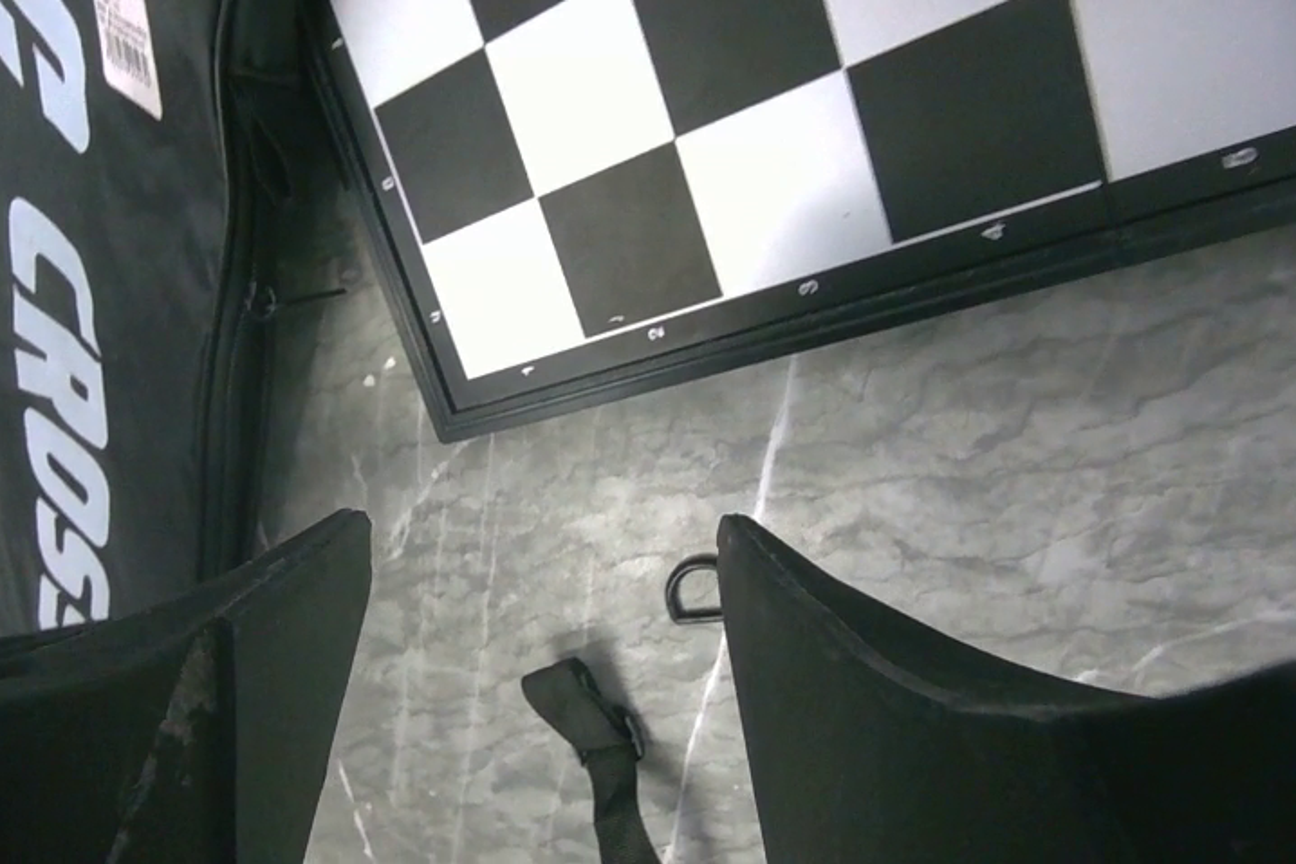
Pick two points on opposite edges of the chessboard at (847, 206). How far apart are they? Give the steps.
Physical size ~ 17.1 cm
Endpoints: (378, 206), (1179, 206)
Apparent size = 1179 - 378 = 801 px
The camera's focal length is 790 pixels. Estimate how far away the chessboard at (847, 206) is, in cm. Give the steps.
Distance from the camera = focal length * physical size / apparent size = 790 * 17.1 / 801 = 16.9 cm
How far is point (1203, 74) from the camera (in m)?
0.129
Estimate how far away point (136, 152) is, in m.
0.255
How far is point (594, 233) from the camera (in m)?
0.181
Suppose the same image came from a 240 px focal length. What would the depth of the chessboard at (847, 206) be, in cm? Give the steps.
Distance from the camera = focal length * physical size / apparent size = 240 * 17.1 / 801 = 5.1 cm
